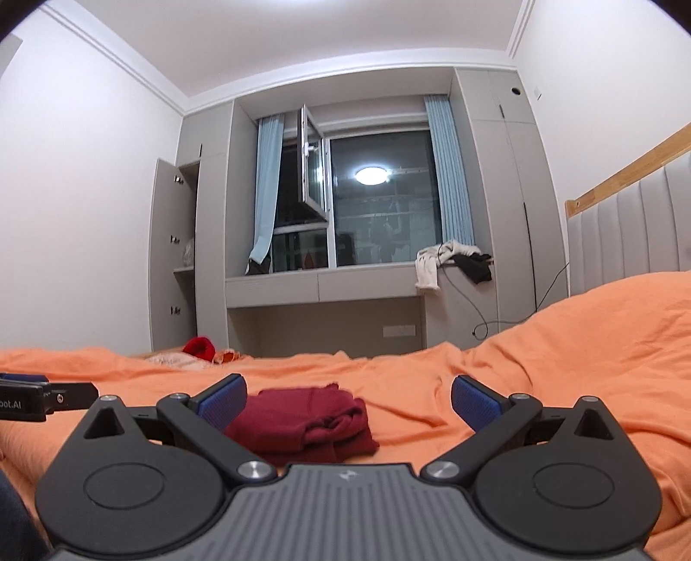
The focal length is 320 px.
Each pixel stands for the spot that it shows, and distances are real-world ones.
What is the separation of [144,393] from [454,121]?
108.79 inches

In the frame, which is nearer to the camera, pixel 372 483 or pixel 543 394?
pixel 372 483

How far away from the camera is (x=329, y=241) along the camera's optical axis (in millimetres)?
2757

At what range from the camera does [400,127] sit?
8.619ft

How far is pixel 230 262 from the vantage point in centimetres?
227.2

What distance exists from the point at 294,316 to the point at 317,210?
2.937 feet

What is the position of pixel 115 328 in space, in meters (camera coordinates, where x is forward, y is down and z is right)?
(1.722, 0.180, -1.569)

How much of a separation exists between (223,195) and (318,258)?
102.8cm

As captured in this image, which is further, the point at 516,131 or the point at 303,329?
the point at 303,329

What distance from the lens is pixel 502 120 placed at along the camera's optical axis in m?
1.832

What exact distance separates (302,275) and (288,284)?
11.0cm

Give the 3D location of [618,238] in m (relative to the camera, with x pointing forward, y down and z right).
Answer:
(0.898, -0.243, 1.043)

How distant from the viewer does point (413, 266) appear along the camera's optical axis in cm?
197.1

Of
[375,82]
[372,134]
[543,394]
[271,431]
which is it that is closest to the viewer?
[271,431]

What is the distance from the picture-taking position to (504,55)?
1796mm

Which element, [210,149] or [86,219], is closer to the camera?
[86,219]

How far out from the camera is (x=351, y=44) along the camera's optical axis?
1926 mm

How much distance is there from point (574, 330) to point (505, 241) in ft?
5.065

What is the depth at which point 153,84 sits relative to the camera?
1.821 metres

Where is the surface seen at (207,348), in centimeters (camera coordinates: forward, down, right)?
(149.1, 23.7, -71.8)

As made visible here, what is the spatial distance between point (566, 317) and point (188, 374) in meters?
0.900

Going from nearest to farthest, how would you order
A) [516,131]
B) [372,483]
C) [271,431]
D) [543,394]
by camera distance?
[372,483]
[271,431]
[543,394]
[516,131]

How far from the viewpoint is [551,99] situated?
57.57 inches
